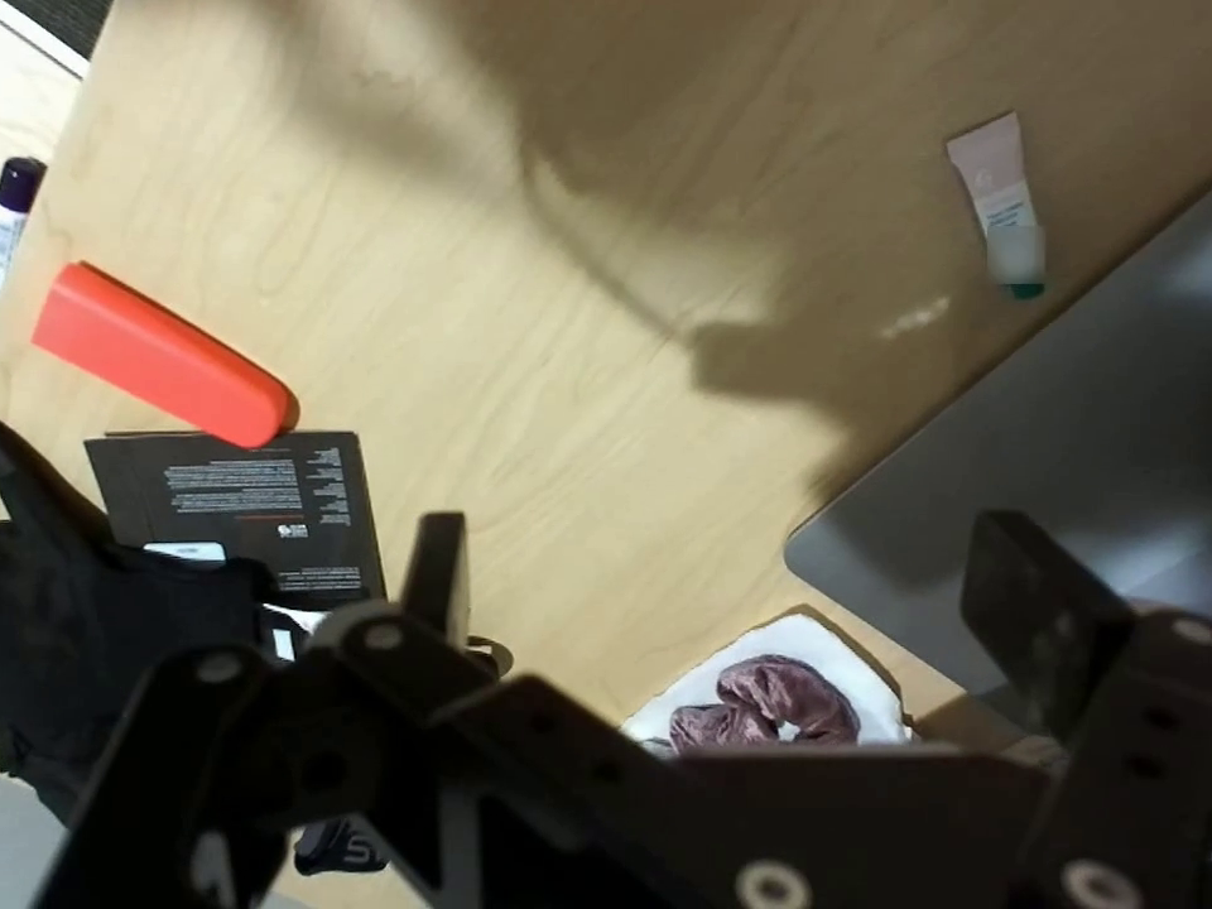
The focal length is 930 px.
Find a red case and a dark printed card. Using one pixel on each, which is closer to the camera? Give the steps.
Red case: at (167, 355), depth ~ 39.4 cm
Dark printed card: at (241, 491), depth ~ 44.6 cm
Compare the depths: 39.4 < 44.6
Closer: red case
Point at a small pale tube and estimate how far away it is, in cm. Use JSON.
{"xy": [1000, 190], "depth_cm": 34.4}
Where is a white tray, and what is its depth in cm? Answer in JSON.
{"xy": [838, 653], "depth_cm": 47.7}
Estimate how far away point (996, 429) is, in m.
0.398
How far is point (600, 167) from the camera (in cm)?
35.1
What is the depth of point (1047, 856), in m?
0.073
